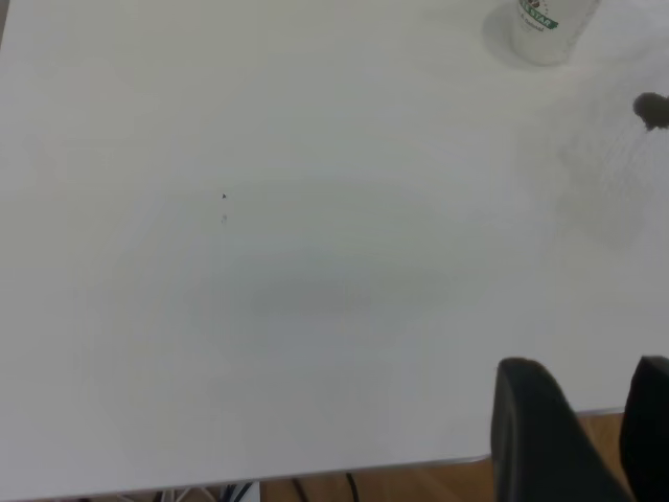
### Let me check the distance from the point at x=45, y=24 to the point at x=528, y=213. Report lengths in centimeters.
50.5 centimeters

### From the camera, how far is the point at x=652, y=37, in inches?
24.5 inches

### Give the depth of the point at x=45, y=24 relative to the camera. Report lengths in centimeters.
64.6 centimeters

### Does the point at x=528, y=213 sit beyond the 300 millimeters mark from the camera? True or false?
True

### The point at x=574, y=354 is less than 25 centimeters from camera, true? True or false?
False

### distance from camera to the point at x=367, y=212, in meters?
0.547 meters

